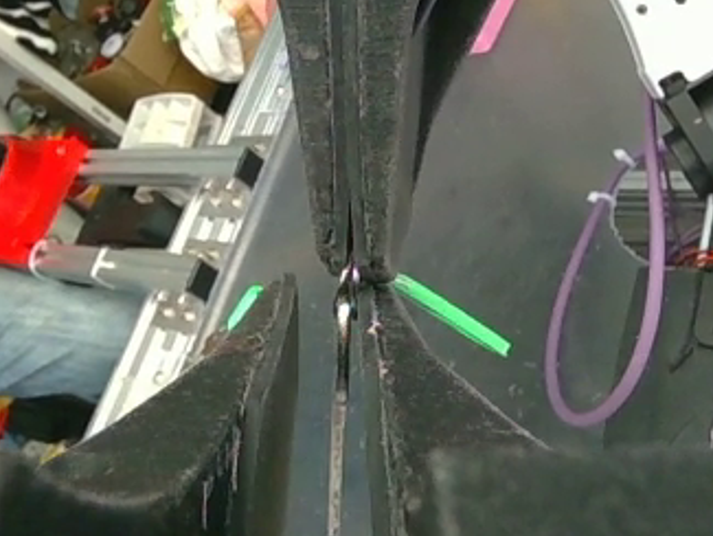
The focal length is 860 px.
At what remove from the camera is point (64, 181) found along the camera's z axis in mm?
943

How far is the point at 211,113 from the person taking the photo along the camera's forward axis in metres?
2.025

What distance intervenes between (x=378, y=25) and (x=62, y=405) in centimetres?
110.4

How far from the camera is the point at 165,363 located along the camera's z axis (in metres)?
0.768

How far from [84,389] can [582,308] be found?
23.10 inches

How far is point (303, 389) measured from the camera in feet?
2.186

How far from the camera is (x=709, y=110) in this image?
0.407 m

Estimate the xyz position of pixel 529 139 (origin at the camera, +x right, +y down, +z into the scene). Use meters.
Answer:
(0.131, -0.098, 0.646)

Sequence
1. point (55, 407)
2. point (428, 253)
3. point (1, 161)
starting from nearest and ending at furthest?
point (428, 253) < point (1, 161) < point (55, 407)

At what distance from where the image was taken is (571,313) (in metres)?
0.564

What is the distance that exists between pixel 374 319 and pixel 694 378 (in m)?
0.428

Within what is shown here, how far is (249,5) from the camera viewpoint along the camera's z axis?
194.2 cm

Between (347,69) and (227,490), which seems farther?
(347,69)

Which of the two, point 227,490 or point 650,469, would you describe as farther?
point 227,490

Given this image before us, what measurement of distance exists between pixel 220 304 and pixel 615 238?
0.347m

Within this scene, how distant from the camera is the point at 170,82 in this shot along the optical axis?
2062 mm

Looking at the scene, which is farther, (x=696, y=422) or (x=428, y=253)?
(x=428, y=253)

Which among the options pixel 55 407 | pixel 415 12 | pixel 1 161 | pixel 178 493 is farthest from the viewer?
pixel 55 407

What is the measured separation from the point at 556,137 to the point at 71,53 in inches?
65.57

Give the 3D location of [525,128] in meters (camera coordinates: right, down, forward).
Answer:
(0.130, -0.107, 0.653)

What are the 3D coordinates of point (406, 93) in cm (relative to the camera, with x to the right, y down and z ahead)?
(0.7, -2.5, 12.3)

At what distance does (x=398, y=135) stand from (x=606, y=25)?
0.585 meters

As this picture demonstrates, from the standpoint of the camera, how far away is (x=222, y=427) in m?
0.086
